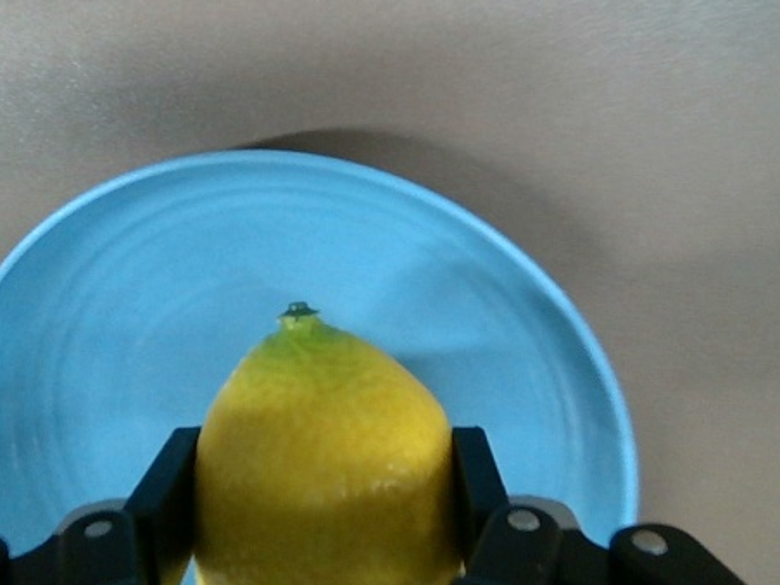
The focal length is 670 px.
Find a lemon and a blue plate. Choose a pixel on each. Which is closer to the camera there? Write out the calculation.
Lemon: at (325, 496), depth: about 12.5 cm
Blue plate: at (111, 327), depth: about 20.2 cm
Comparison: 12.5 < 20.2
Answer: lemon
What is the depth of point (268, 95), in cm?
18.9
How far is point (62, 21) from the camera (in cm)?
18.9
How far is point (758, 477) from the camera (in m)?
0.20
